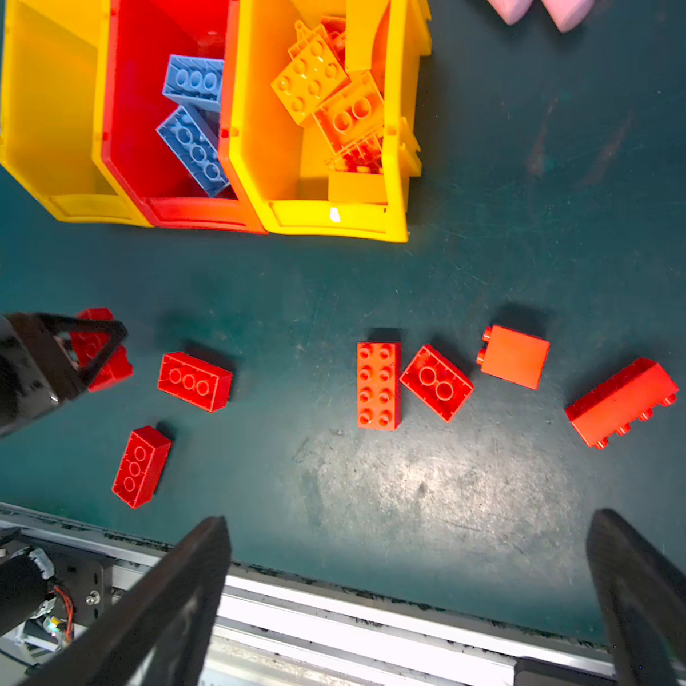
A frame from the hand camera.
The distance separating the blue brick at (192, 87) from the fingertips is 350 mm.
